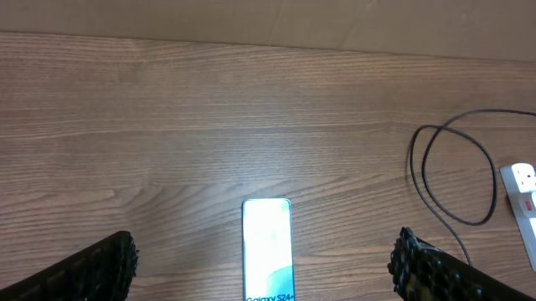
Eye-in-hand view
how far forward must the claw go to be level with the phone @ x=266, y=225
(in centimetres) 25.6 cm
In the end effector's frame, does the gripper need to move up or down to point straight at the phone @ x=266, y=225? down
